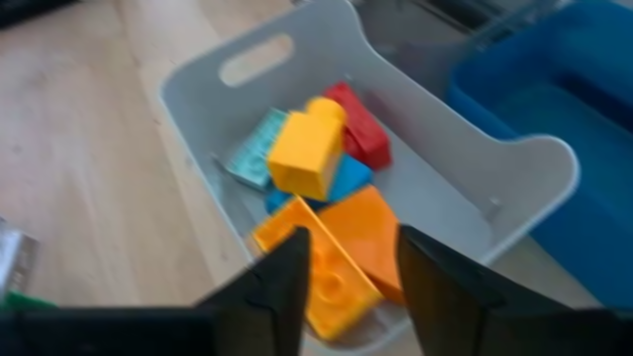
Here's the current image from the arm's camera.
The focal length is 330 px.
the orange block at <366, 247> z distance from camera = 17.5 centimetres
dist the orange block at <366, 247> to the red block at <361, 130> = 8.1 centimetres
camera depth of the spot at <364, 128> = 21.9 centimetres
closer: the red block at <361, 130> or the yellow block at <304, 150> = the yellow block
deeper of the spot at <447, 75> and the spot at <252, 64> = the spot at <252, 64>
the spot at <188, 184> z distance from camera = 25.7 centimetres
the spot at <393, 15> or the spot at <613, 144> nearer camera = the spot at <613, 144>
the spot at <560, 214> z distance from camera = 16.4 centimetres
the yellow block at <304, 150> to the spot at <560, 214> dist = 13.4 centimetres
